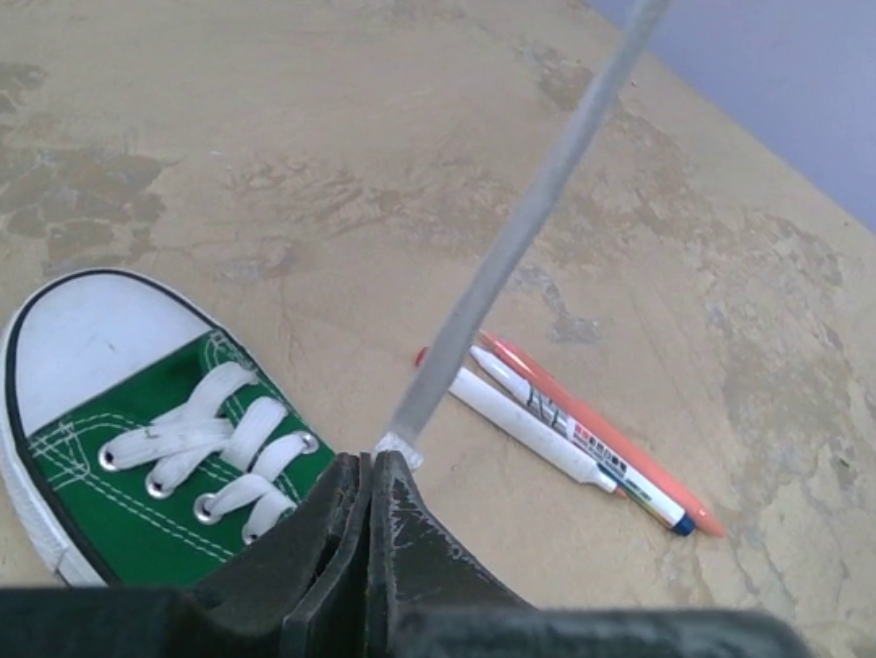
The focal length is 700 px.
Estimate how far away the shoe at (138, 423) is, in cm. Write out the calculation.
Actual size ≈ 8.6 cm
Opposite edges: (23, 522), (235, 341)
Size in the image = √((235 − 23)² + (522 − 341)²) = 279 px
Distance from the camera = focal length × actual size ÷ size in the image = 700 × 8.6 ÷ 279 = 21.6 cm
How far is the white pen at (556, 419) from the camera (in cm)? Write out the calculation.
Actual size ≈ 12.7 cm
Opposite edges: (470, 349), (692, 530)
Size in the image = √((692 − 470)² + (530 − 349)²) = 286 px
Distance from the camera = focal length × actual size ÷ size in the image = 700 × 12.7 ÷ 286 = 31.1 cm
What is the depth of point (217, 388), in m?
0.22
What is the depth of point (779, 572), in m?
0.32
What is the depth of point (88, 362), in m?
0.22
